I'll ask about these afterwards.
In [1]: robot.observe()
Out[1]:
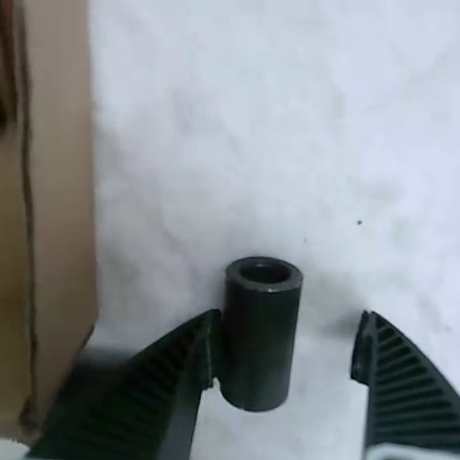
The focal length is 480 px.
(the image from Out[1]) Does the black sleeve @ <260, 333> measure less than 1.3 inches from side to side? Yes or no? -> Yes
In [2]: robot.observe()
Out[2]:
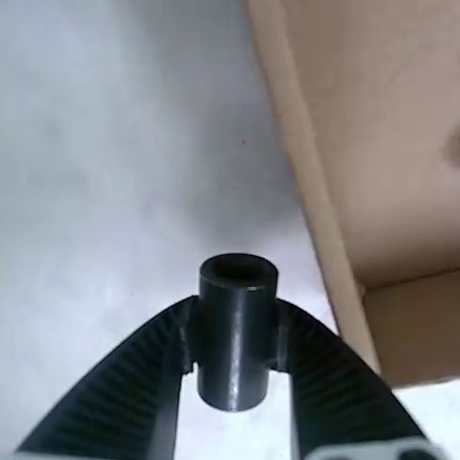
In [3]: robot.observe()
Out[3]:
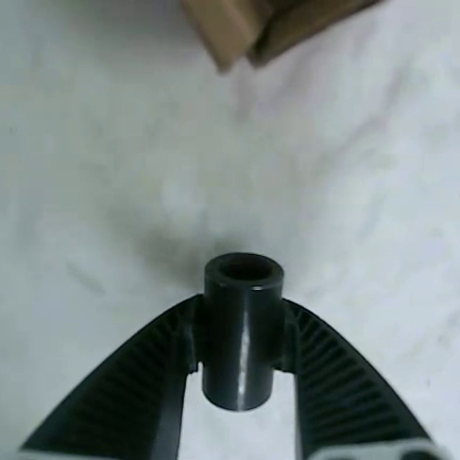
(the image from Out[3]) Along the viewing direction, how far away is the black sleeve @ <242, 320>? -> 5 inches
